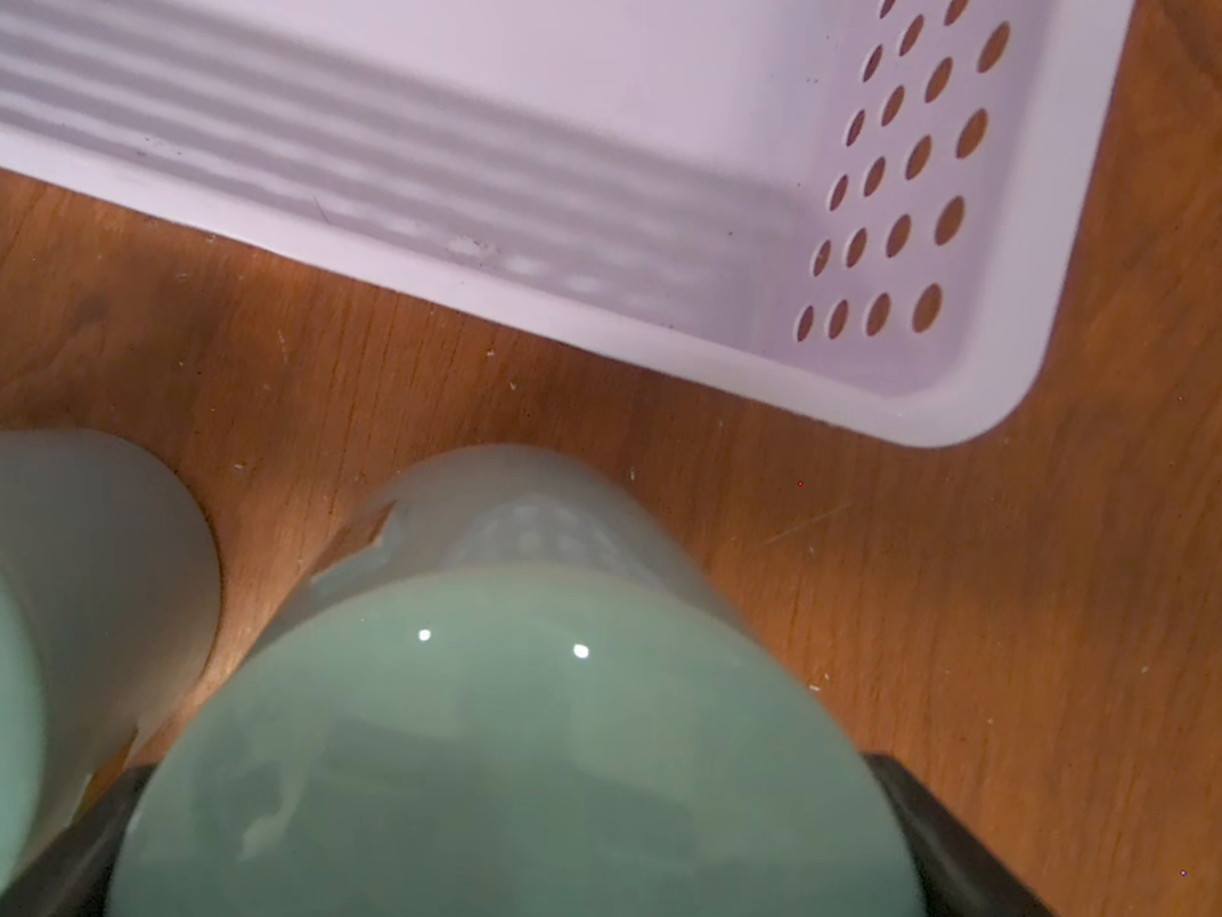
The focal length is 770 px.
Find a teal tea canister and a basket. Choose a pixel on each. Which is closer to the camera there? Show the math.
Teal tea canister: at (514, 824), depth ≈ 6.1 cm
Basket: at (544, 10), depth ≈ 19.7 cm
Compare the depths: 6.1 < 19.7
Closer: teal tea canister
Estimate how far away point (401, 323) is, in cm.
19.7
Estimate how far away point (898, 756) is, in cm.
19.9
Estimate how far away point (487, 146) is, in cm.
19.6
